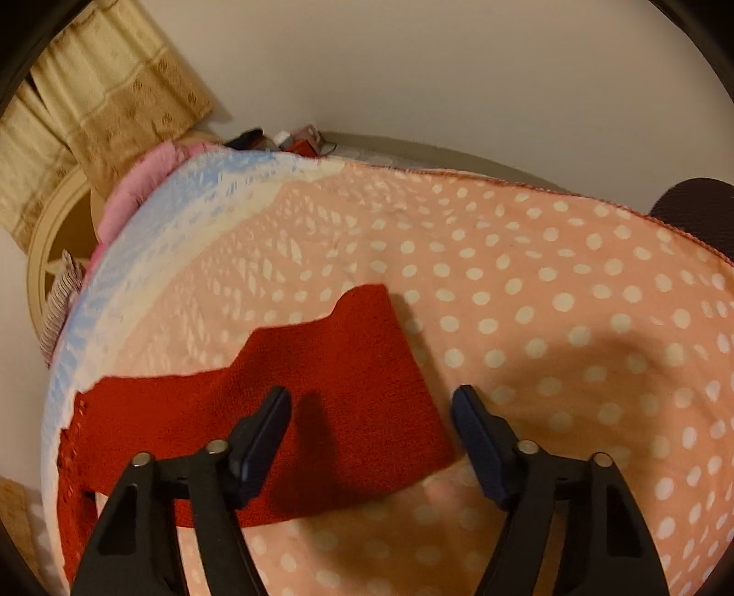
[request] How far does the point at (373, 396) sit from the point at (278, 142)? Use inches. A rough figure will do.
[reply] 67 inches
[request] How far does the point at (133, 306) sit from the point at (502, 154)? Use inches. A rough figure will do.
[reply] 47 inches
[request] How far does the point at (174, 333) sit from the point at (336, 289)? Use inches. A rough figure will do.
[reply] 7 inches
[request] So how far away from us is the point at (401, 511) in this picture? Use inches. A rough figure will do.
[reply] 4 inches
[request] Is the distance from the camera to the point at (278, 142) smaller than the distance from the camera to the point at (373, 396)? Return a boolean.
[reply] False
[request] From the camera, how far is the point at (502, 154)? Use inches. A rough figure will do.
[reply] 34 inches
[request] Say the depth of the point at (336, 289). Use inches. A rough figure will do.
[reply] 8 inches
